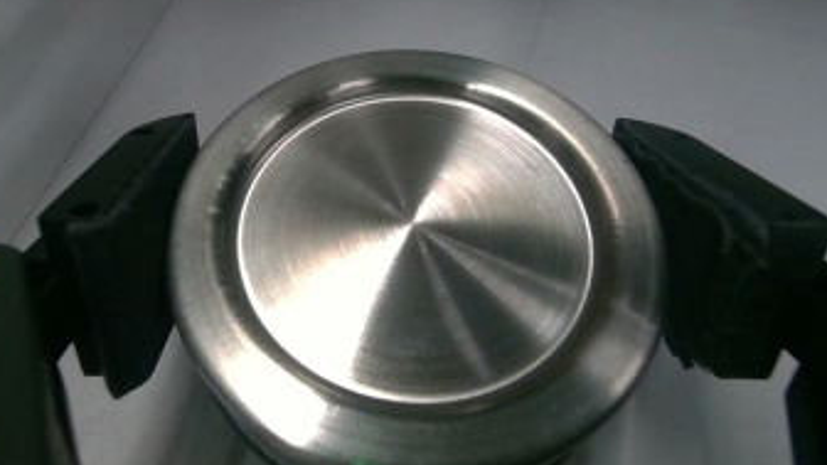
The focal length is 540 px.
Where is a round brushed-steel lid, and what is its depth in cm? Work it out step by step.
Position in the image: (414, 262)
Endpoints: (173, 271), (660, 271)
Size in the image = 660 - 173 = 487 px
True size ≈ 6.8 cm
Depth = focal length * true size / size in the image = 540 * 6.8 / 487 = 7.5 cm
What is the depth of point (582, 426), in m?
0.065
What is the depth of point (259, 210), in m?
0.078
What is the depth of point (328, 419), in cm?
6.4
